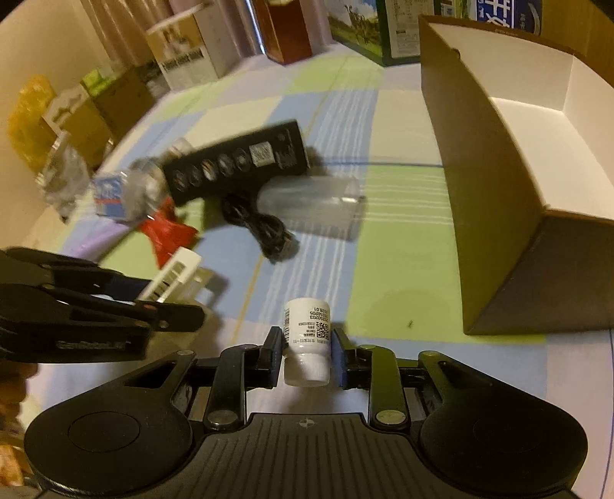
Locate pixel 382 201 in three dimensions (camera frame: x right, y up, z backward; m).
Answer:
(0.065, 0.055, -0.234)

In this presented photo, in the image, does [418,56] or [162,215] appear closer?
[162,215]

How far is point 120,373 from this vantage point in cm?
19.6

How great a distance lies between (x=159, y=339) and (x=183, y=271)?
61 millimetres

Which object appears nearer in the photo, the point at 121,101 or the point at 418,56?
the point at 418,56

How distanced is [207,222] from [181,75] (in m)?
0.477

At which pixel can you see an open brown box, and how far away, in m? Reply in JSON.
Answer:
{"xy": [499, 161], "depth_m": 0.100}

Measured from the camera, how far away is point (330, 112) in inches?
12.95

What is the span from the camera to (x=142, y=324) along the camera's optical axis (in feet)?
0.407

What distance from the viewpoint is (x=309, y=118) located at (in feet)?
1.086

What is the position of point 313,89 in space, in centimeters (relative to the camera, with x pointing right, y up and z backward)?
(1.2, 26.8, -37.8)

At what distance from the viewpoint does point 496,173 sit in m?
0.105

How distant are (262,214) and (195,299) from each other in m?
0.088

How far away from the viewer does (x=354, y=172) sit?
10.27 inches

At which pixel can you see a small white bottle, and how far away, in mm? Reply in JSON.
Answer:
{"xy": [307, 345], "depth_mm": 124}

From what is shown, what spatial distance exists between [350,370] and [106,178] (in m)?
0.329

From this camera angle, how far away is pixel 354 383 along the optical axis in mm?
93

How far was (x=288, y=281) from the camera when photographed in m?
0.212
